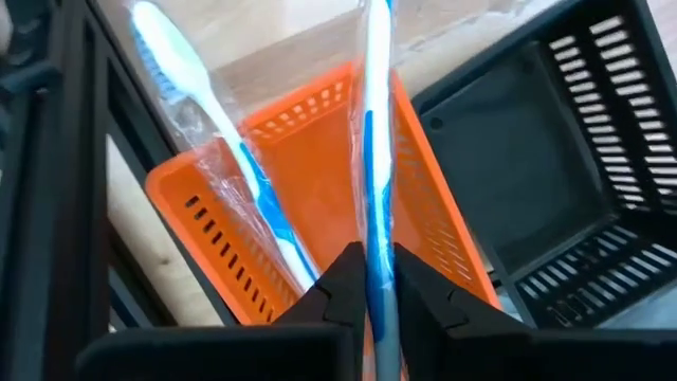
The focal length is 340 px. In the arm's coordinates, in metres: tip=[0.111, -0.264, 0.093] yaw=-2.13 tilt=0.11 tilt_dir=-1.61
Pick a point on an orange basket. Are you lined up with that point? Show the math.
Orange basket: pixel (307, 169)
Going straight down, the gripper lands at: (341, 173)
Error right in the picture ≈ -0.022 m
Error up in the picture ≈ 0.003 m
Picture right, in the arm's axes = (cos(yaw), sin(yaw)) = (cos(-2.13), sin(-2.13)) = (-0.531, -0.848)
Picture up, in the arm's axes = (-sin(yaw), cos(yaw)) = (0.848, -0.531)
Move = error right × picture right + error up × picture up = -0.022 × (-0.531, -0.848) + 0.003 × (0.848, -0.531) = (0.014, 0.017) m
New position = tip + move = (0.111, -0.264) + (0.014, 0.017) = (0.125, -0.247) m
Length of the move = √(0.014² + 0.017²) = 0.022 m
Lined up (within 0.02 m)? 0.022 ≥ 0.02, so no
